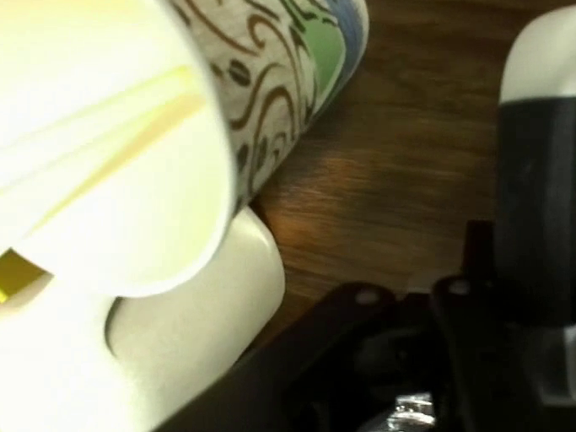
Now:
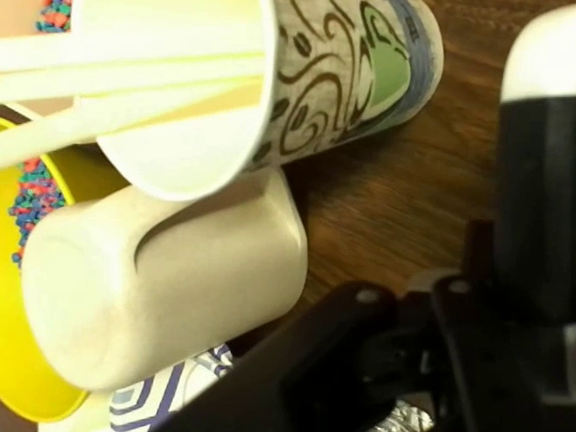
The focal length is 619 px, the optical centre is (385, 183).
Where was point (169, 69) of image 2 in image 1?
[67, 132]
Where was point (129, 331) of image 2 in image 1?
[132, 419]
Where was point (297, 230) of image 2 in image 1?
[263, 234]
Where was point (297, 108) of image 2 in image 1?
[257, 146]
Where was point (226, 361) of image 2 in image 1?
hidden
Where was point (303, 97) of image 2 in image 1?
[259, 132]
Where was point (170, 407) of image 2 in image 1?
out of view
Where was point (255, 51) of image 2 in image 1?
[160, 73]
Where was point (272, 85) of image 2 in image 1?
[229, 142]
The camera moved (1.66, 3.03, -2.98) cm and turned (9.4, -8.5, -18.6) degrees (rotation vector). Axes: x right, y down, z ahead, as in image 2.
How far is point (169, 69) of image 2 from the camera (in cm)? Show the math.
Same point in image 1: (67, 132)
Lens distortion: small
With the camera's turn undone = (67, 132) rotated by (-9.4, 8.5, 18.6) degrees = (191, 154)
Shift in y = 154 − 69 = 85 px
Pixels from centre = 154 − 183 = -29 px
Depth = (focal length × move down − pixels from centre × move ahead) / shift = (619 × 3.03 − (-29) × (-2.98)) / 85 = (1875.57 − 86.42) / 85 = 1789.15 / 85 = 21.0 cm
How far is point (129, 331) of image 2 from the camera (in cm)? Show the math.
Same point in image 1: (132, 419)
Lens distortion: small
With the camera's turn undone = (132, 419) rotated by (-9.4, 8.5, 18.6) degrees = (142, 442)
Shift in y = 442 − 331 = 111 px
Pixels from centre = 442 − 183 = 259 px
Depth = (focal length × move down − pixels from centre × move ahead) / shift = (619 × 3.03 − 259 × (-2.98)) / 111 = (1875.57 − (-771.82)) / 111 = 2647.39 / 111 = 23.9 cm
